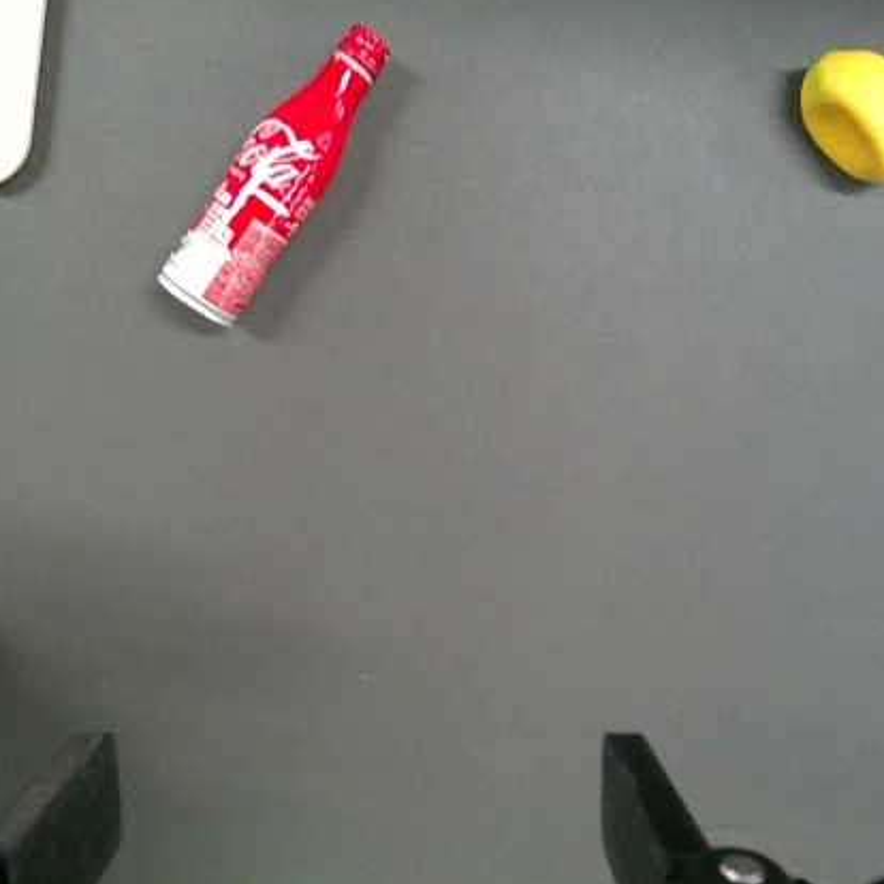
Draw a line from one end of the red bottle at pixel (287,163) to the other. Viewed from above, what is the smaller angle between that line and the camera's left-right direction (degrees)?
54
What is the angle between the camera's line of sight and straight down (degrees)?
8
